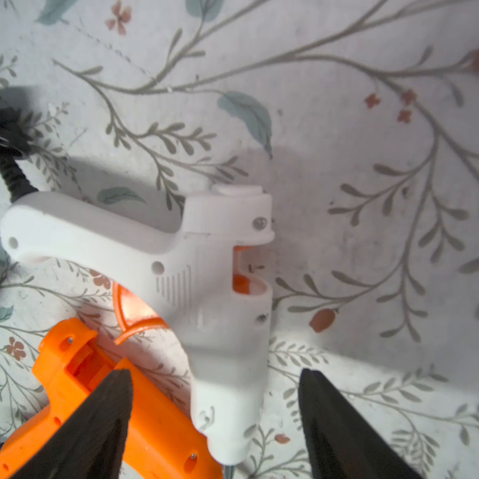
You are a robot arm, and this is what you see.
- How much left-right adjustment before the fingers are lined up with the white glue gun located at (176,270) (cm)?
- left 1.4 centimeters
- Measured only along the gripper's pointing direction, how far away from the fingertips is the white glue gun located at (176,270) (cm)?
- 1.7 centimeters
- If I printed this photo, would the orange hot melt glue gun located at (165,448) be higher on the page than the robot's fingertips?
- no
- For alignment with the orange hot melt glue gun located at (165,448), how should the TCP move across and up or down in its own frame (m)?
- left 0.023 meters, down 0.047 meters
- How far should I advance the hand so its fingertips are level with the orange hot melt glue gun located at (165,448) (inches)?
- 0.2 inches
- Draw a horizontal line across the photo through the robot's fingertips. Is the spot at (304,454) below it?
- yes
